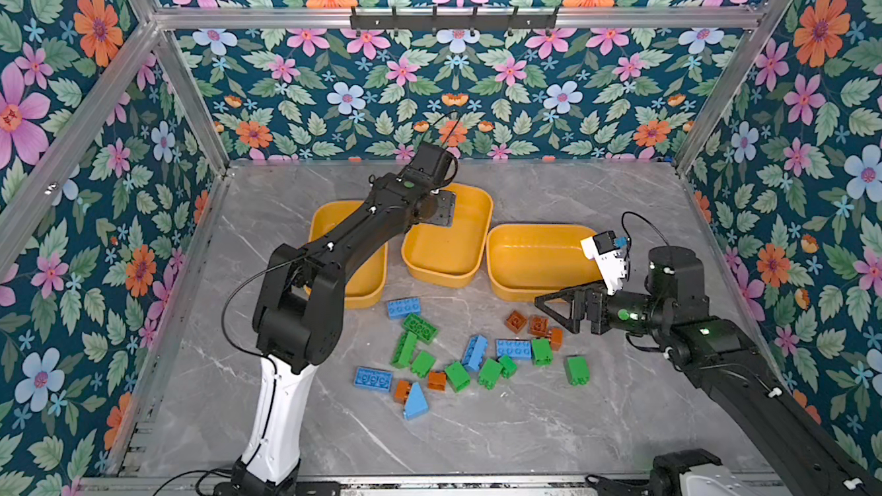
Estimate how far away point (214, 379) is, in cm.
88.2
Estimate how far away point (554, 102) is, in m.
1.130
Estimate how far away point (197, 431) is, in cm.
83.5
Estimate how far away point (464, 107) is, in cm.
113.3
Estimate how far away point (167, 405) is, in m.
0.861
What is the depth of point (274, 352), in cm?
59.2
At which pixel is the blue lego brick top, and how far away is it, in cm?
(400, 308), 95.6 cm
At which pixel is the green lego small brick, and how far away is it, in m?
(490, 369), 0.869 m
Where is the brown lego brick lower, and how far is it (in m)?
(437, 380), 0.875 m
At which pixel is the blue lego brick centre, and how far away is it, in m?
(474, 352), 0.881 m
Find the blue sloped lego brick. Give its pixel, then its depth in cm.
(415, 406), 83.0 cm
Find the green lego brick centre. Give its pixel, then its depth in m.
(540, 347), 0.896 m
